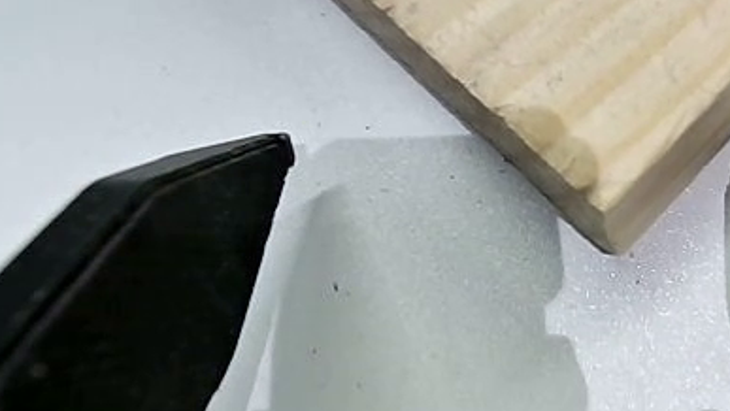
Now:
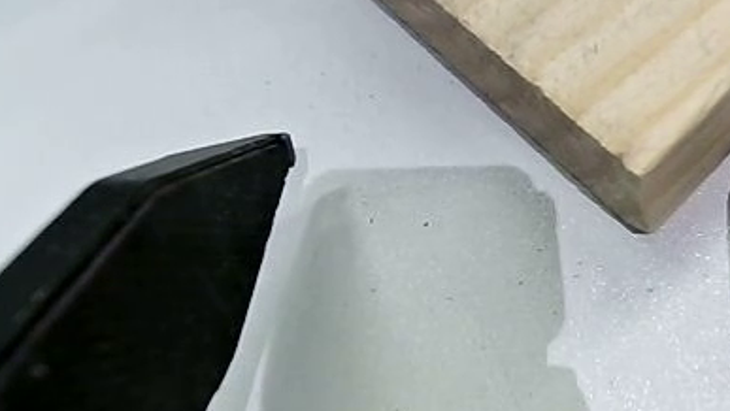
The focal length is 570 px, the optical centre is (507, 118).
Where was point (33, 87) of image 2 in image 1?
[12, 15]
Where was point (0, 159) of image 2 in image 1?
out of view
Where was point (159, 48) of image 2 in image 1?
out of view
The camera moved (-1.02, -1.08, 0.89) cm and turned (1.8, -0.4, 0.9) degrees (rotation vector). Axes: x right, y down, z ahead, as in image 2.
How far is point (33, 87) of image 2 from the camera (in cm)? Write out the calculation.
Same point in image 1: (12, 15)
Lens distortion: small
Without the rotation = (12, 15) rotated by (-1.8, 0.4, -0.9) degrees = (20, 42)
Disparity in y = 42 - 87 = -45 px
Pixels from centre = 42 - 118 = -76 px
Depth = (focal length · move down - pixels from centre · move ahead) / disparity = (570 · (-1.08) - (-76) · 0.89) / (-45) = (-615.6 - (-67.64)) / (-45) = -547.96 / (-45) = 12.2 cm
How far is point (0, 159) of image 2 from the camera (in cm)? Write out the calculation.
Same point in image 1: out of view, so can't triangulate
Depth by eye ≈ 11.5 cm
